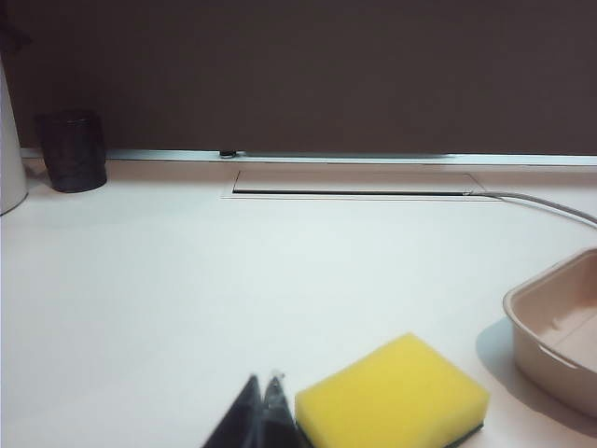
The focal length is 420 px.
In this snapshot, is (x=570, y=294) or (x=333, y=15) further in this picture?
(x=333, y=15)

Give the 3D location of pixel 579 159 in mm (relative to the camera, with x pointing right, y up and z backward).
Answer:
(501, 121, -780)

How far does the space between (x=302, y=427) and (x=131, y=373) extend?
0.445ft

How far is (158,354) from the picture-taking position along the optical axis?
1.051 feet

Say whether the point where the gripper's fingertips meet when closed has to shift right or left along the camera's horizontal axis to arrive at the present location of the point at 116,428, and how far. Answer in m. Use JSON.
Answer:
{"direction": "left", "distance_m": 0.108}

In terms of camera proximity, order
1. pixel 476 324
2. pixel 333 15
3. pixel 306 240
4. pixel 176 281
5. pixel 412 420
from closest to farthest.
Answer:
1. pixel 412 420
2. pixel 476 324
3. pixel 176 281
4. pixel 306 240
5. pixel 333 15

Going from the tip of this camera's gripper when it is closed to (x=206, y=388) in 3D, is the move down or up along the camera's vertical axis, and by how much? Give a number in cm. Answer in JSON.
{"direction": "down", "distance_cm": 7.5}

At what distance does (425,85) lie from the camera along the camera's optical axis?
647 mm

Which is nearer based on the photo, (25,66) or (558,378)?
(558,378)

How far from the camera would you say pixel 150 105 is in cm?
65.1

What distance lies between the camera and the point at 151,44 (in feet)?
1.991

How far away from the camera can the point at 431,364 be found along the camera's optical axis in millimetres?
277

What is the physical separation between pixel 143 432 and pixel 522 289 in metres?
0.289

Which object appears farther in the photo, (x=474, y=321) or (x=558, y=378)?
(x=474, y=321)

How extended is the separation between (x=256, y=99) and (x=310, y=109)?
0.083m

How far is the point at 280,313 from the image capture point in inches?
14.46

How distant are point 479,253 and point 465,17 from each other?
35.1cm

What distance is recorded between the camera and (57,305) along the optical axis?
365 mm

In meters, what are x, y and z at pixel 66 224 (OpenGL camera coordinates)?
(-0.278, 0.001, -0.494)

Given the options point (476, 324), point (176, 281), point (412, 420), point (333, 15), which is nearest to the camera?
point (412, 420)

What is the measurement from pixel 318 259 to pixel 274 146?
0.990 ft

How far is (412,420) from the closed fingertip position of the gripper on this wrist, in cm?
17.5

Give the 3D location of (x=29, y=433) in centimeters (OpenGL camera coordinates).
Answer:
(-16.9, -12.7, -25.7)

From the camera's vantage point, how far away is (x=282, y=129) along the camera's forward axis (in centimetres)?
67.6

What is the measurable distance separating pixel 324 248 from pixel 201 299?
14.8 cm

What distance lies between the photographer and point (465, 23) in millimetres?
604

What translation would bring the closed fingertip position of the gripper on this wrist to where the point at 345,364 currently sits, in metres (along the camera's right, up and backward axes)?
(0.039, -0.066, -0.223)
